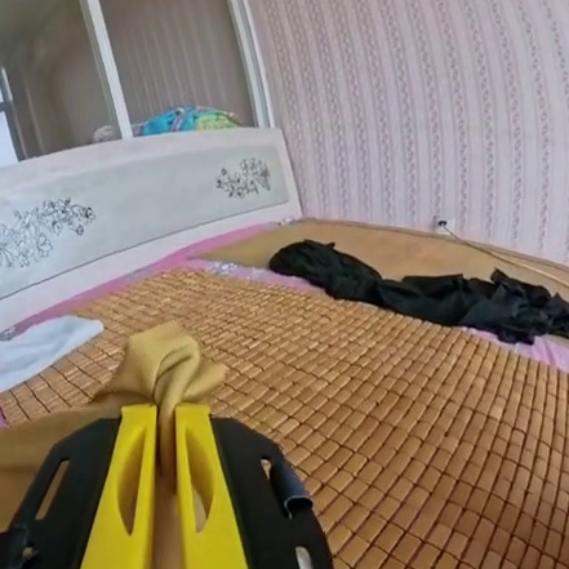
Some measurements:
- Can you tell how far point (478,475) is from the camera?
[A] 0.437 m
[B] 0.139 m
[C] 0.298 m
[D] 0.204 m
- [A]
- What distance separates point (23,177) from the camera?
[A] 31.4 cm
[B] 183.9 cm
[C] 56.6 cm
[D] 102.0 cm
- [D]
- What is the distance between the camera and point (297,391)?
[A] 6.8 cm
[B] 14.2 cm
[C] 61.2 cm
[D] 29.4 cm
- [C]
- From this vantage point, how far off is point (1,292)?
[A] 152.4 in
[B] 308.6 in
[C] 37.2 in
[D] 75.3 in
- [C]
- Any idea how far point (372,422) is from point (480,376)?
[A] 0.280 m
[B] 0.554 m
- [A]
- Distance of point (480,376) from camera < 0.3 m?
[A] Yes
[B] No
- [B]
